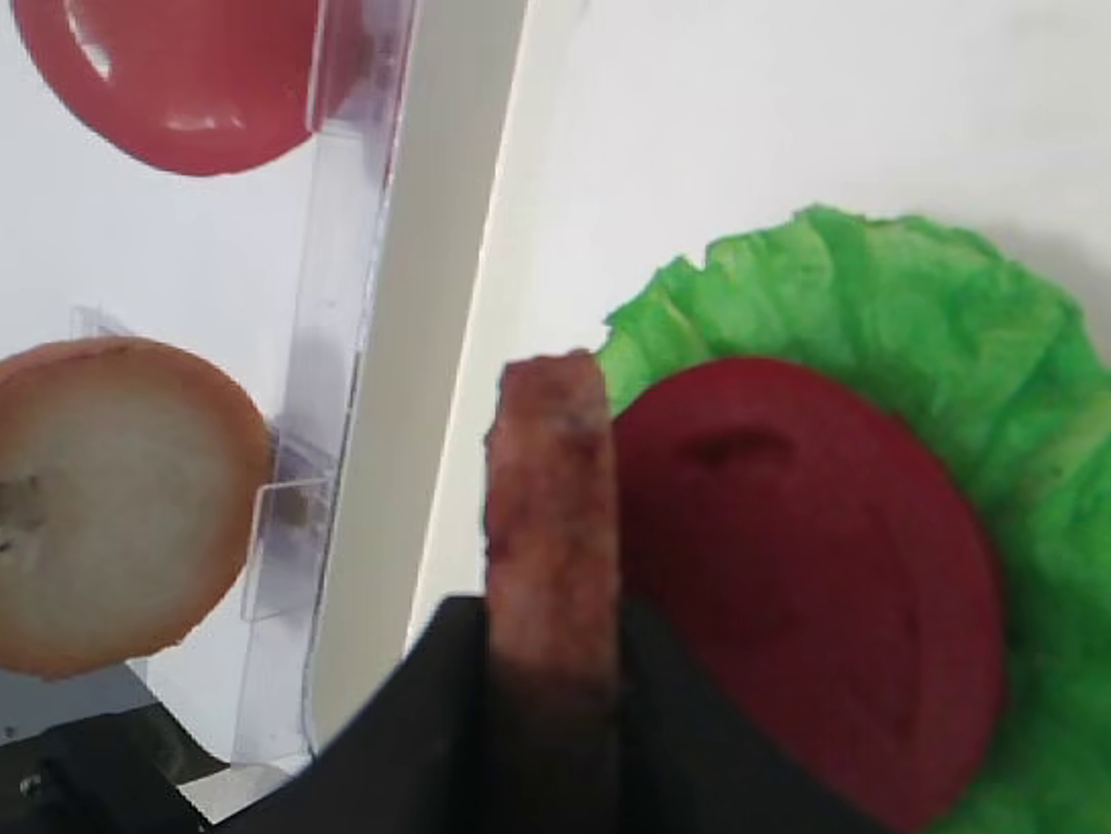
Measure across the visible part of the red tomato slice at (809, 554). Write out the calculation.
Real size ~ 7.3 cm
Edges: (648, 392), (989, 734)
Size in pixels = sqrt((989 - 648)**2 + (734 - 392)**2) = 483 px
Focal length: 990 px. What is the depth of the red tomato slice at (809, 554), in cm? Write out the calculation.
Depth = focal length * real size / size in pixels = 990 * 7.3 / 483 = 15.0 cm
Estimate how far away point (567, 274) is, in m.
0.218
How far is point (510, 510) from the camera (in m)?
0.101
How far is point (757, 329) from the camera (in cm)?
16.4
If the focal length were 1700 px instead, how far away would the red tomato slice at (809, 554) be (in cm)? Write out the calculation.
Depth = focal length * real size / size in pixels = 1700 * 7.3 / 483 = 25.7 cm
